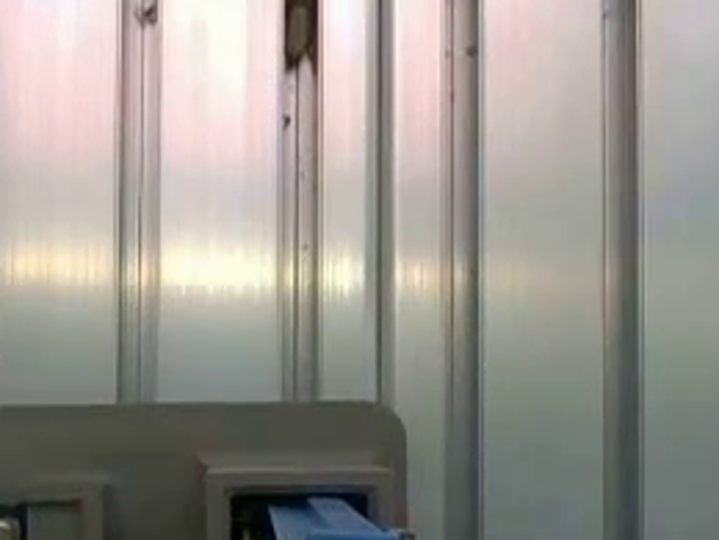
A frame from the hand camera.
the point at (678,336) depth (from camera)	28.1 centimetres.
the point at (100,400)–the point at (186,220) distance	4.9 centimetres.
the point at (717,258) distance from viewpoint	28.5 centimetres.
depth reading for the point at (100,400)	26.0 centimetres.
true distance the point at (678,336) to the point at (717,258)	2.2 centimetres.
